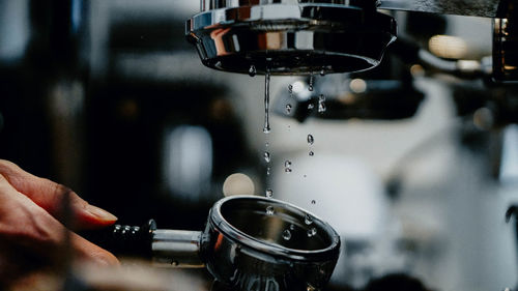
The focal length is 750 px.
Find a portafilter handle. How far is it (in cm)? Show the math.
Position in the image: (150, 243)
Edge pixels: (80, 233), (199, 251)
Size in the image = sqrt((199 - 80)^2 + (251 - 233)^2) = 120 px
Physical size: about 6.5 cm
Depth = focal length * physical size / size in the image = 750 * 6.5 / 120 = 40.6 cm
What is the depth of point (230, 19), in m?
0.34
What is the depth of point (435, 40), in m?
0.58
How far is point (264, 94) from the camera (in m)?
0.54
